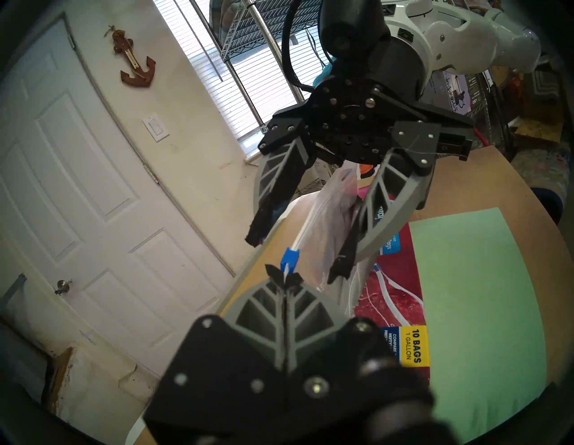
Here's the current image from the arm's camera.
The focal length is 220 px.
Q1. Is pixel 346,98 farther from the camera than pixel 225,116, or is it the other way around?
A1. Pixel 225,116

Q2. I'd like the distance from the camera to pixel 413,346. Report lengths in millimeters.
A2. 177 mm

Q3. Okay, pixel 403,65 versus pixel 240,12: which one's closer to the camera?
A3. Pixel 403,65

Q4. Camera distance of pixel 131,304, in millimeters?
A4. 1066 mm

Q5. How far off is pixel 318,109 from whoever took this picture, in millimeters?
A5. 154 mm

